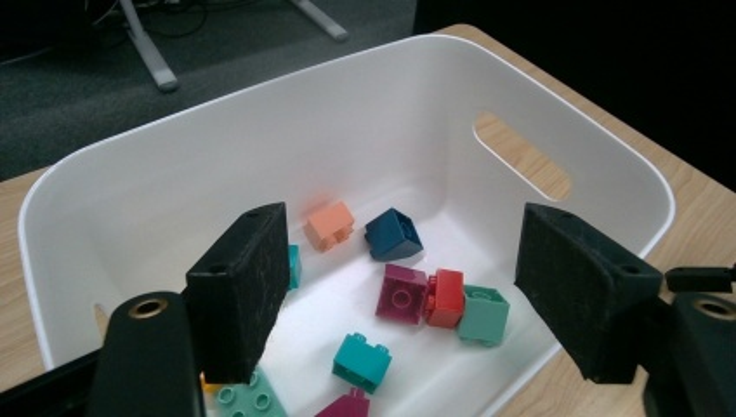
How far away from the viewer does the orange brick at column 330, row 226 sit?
approximately 287 millimeters
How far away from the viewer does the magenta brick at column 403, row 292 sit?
approximately 269 millimeters
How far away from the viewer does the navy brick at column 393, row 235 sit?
approximately 291 millimeters
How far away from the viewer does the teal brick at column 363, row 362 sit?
approximately 230 millimeters
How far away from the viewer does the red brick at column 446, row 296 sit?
approximately 261 millimeters
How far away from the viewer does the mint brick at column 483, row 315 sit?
approximately 258 millimeters
